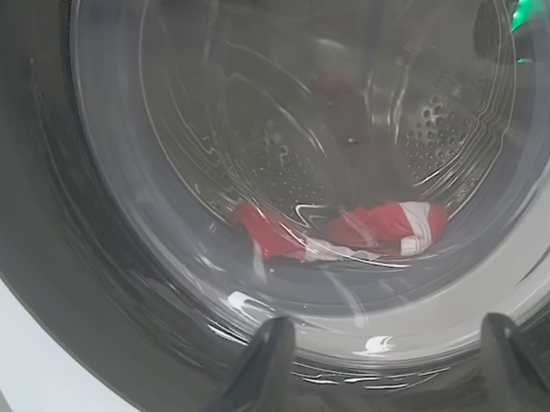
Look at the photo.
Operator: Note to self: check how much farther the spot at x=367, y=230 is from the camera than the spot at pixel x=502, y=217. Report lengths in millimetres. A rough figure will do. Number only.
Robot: 73
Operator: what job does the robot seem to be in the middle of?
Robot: doing laundry
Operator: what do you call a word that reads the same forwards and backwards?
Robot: it's called a palindrome, like 'level'.
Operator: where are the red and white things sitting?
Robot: inside a washing machine or dryer
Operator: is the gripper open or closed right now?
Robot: open
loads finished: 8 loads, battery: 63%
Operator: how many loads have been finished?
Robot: 8 loads
